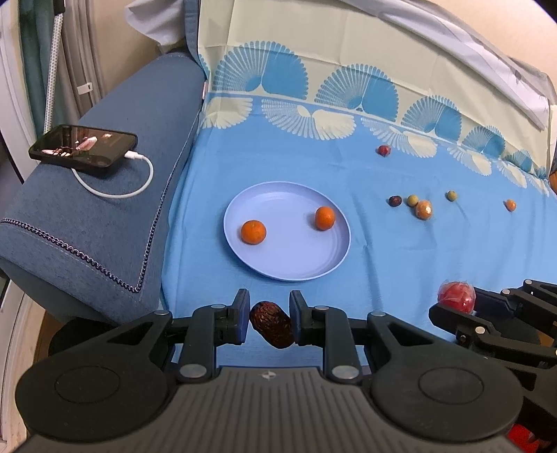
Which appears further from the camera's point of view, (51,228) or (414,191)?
(414,191)

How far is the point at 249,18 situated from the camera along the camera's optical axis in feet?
1.657

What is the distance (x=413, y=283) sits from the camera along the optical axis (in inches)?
14.74

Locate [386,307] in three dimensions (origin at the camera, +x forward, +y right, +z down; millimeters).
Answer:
(344, 169, 110)

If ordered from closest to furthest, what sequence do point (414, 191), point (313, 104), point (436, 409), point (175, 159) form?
point (436, 409) → point (175, 159) → point (414, 191) → point (313, 104)

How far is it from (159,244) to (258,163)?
0.280 m

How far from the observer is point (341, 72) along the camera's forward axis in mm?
613

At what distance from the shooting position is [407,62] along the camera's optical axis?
577mm

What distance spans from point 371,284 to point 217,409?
363 millimetres

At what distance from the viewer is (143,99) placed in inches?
14.93

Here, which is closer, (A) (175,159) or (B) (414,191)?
(A) (175,159)

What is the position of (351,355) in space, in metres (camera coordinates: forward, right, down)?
(0.067, 0.024, 0.036)

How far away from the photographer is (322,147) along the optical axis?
1.940 feet

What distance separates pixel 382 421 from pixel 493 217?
0.762 meters

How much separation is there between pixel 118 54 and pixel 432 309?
113.2 centimetres

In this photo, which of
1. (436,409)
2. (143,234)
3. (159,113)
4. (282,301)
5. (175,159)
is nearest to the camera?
(436,409)

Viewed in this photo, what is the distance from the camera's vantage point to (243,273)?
0.358m

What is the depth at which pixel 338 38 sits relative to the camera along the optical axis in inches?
21.48

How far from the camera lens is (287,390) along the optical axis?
0.176 ft

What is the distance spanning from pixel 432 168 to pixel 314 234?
461 mm

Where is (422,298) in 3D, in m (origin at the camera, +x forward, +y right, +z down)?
(0.358, 0.243, 0.106)

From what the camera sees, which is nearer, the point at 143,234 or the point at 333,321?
the point at 333,321

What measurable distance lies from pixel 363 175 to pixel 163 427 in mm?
577
